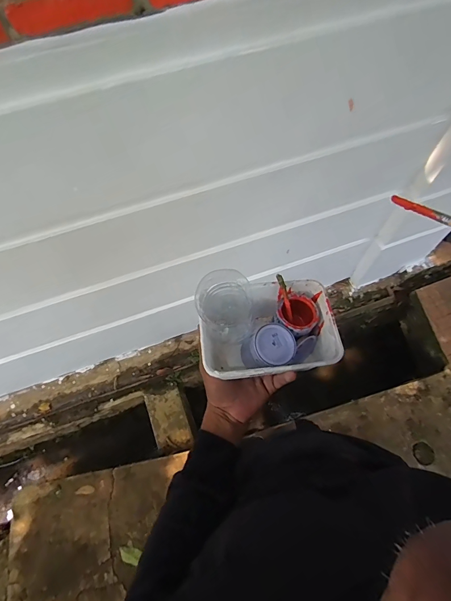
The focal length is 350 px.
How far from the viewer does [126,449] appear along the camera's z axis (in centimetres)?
172.7

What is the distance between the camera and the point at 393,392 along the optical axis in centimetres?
143.1

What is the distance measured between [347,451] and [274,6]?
69.4 cm

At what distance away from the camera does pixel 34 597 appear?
48.00 inches

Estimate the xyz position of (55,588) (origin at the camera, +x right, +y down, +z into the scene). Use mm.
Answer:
(-601, 1016, 1230)

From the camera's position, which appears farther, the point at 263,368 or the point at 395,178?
the point at 395,178

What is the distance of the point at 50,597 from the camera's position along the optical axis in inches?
47.92

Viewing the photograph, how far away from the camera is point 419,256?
1620 millimetres

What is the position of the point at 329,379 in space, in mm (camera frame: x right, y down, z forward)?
(602, 458, 2012)

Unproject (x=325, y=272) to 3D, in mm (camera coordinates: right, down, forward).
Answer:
(471, -133, 1645)

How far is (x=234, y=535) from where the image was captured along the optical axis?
30.9 centimetres

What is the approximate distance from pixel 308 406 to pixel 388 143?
1538 millimetres

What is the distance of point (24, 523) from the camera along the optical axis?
1.32 m

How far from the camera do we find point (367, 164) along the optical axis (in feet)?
3.53

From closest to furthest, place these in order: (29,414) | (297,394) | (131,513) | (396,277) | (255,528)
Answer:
(255,528)
(131,513)
(29,414)
(396,277)
(297,394)

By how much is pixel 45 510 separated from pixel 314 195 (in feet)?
5.07

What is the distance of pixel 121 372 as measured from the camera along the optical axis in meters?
1.57

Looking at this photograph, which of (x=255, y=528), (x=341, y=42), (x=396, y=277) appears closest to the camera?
(x=255, y=528)

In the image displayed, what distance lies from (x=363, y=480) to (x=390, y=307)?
146.2 centimetres

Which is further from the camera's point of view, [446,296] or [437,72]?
[446,296]

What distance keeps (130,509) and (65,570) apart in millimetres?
285

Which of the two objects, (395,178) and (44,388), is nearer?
(395,178)

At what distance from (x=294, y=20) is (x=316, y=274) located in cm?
111.7
